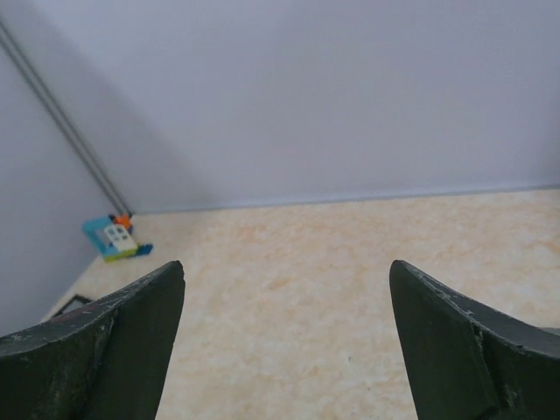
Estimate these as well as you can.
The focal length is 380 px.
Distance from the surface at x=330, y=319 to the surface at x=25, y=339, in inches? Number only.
24
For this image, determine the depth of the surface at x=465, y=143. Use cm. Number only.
75
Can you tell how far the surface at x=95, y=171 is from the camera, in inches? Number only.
43
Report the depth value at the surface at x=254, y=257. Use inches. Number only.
33
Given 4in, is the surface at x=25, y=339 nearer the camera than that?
Yes
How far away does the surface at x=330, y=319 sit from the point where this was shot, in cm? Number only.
64
